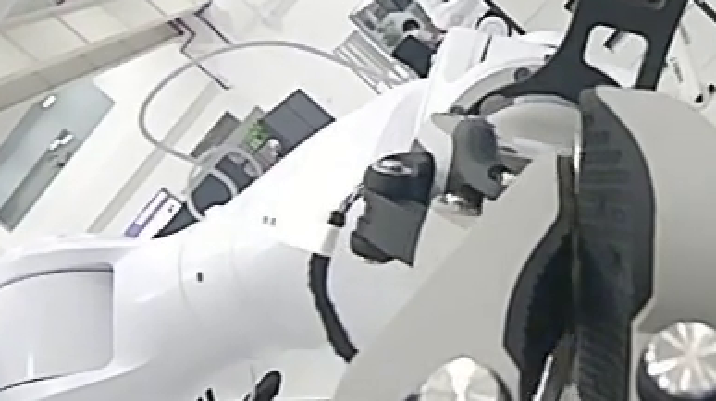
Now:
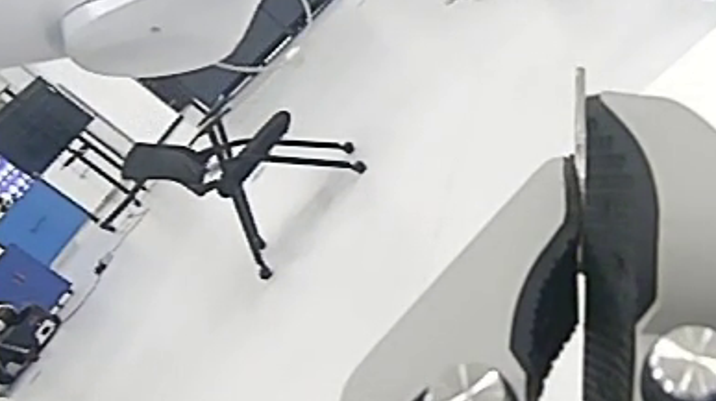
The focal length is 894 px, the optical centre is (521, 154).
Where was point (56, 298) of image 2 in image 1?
out of view
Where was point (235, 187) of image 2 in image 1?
out of view
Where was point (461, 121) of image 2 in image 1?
hidden
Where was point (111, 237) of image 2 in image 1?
out of view
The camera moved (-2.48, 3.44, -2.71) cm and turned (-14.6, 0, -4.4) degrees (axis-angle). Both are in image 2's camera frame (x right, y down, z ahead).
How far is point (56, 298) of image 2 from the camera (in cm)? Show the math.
Same point in image 1: out of view, so can't triangulate
Depth ≈ 451.6 cm
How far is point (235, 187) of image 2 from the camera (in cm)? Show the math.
Same point in image 1: out of view, so can't triangulate
Depth ≈ 349.1 cm
